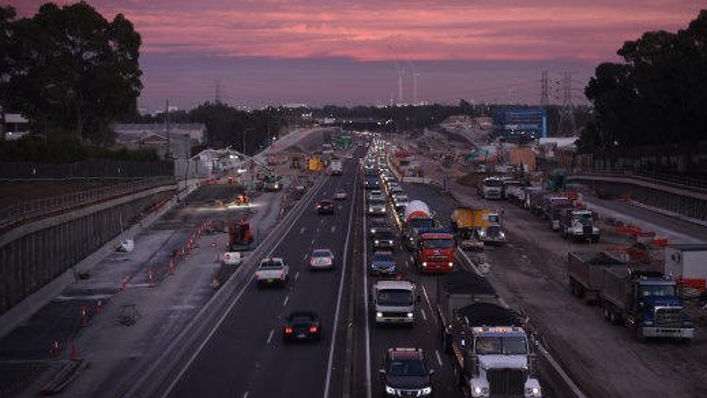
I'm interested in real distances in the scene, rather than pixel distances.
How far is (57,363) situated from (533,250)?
3958 centimetres

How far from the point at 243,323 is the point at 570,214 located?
39381 millimetres

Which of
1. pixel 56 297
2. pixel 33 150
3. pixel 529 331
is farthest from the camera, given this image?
pixel 33 150

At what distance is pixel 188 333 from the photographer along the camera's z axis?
127 ft

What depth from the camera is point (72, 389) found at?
106 ft

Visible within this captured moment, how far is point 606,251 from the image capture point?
6286cm

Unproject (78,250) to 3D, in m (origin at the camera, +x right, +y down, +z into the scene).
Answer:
(-19.53, 3.63, 65.78)

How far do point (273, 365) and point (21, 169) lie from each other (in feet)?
157

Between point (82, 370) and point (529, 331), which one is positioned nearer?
point (529, 331)

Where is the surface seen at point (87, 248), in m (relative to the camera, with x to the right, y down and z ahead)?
(-19.75, 3.70, 68.90)

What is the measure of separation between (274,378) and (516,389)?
917 cm

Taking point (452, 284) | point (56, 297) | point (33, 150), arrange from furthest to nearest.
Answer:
point (33, 150) → point (56, 297) → point (452, 284)

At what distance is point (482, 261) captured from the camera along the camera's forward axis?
58592 millimetres

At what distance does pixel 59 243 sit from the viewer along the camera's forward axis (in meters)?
60.1

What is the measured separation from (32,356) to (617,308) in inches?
979

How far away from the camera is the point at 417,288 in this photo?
4863 cm

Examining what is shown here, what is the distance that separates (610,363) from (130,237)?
54444 mm

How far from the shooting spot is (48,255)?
186ft

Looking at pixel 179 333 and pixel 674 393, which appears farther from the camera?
pixel 179 333

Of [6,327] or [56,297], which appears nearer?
[6,327]

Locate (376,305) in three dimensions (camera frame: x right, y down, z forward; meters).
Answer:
(0.97, 4.45, 38.46)

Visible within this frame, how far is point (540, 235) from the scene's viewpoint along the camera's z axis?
76535mm

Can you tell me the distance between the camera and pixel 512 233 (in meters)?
77.3
